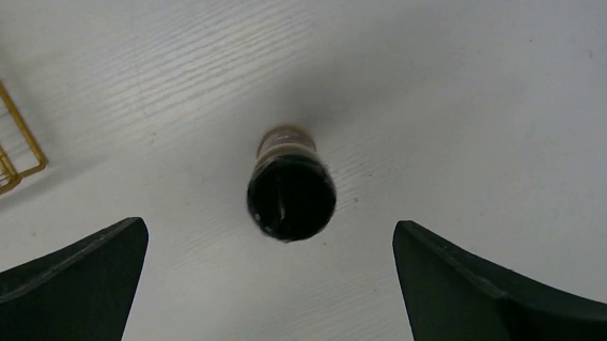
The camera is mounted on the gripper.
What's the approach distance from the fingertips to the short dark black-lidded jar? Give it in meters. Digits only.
0.028
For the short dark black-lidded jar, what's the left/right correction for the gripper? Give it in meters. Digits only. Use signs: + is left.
-0.008
